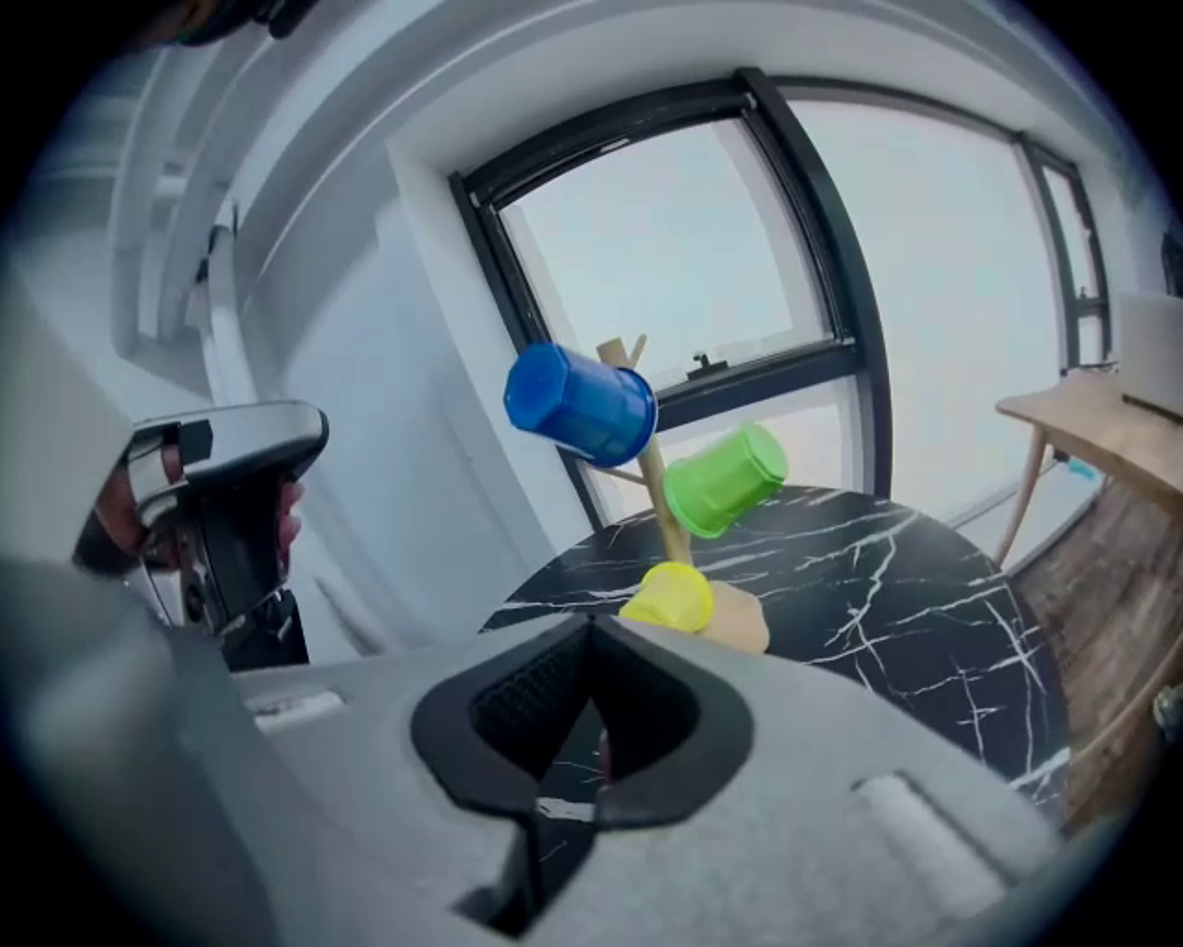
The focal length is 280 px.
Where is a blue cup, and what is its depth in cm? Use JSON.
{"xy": [583, 404], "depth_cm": 13.8}
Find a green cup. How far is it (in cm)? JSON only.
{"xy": [723, 479], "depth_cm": 18.4}
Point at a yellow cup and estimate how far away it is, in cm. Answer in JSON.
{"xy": [670, 600], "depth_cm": 19.8}
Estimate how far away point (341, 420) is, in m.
0.61
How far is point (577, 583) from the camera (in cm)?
50.3
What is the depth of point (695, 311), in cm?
69.7
